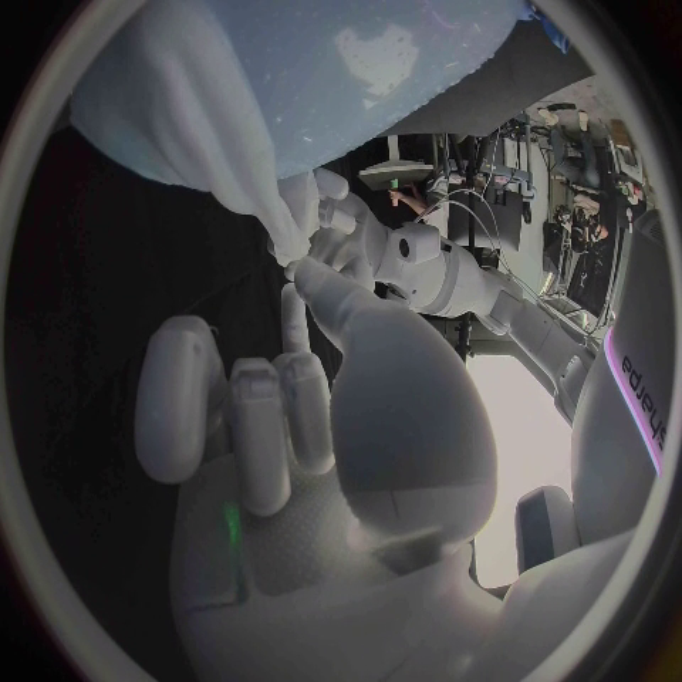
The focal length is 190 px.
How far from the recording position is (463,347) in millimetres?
593

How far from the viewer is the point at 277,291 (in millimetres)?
1061

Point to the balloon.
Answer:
(384, 57)

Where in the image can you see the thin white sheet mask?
(185, 114)

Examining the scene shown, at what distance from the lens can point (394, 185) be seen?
1.622 meters
